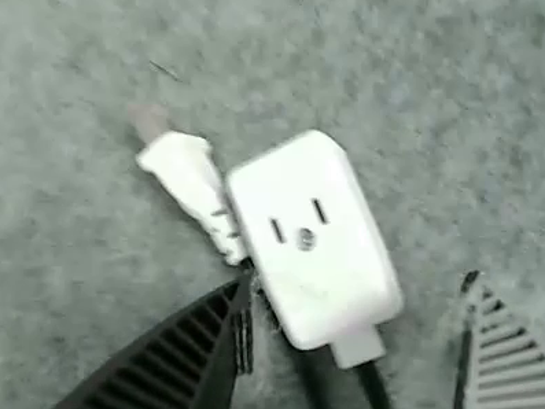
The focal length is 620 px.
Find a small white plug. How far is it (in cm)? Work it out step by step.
Pixel: (173, 155)
Edge pixels: (173, 195), (212, 160)
Size in the image = sqrt((212 - 173)^2 + (195 - 160)^2) = 52 px
Real size: about 1.5 cm
Depth = focal length * real size / size in the image = 620 * 1.5 / 52 = 17.9 cm
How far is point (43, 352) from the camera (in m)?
0.191
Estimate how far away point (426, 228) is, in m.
0.154
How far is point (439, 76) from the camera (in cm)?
15.7
